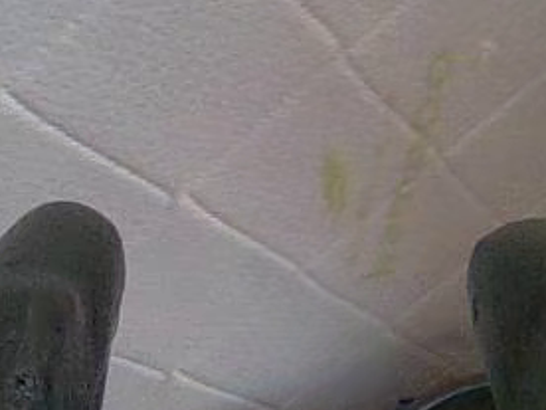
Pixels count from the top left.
Prompt: depth from camera for the point at [70, 327]
Response: 7.4cm

Prompt: The point at [325, 14] nearer to the lens than the point at [357, 205]?
Response: yes

Prompt: Tell me the distance from the viewpoint to the point at [309, 304].
Response: 48.1cm

Prompt: From this vantage point, how far off is the point at [396, 90]?
Response: 38.5cm

Prompt: Depth to the point at [222, 185], please.
Response: 39.0cm

Prompt: how far apart the point at [357, 205] and the point at [70, 327]
Response: 36.5cm

Prompt: What's the distance from my viewpoint to the point at [208, 34]?
Response: 32.9cm

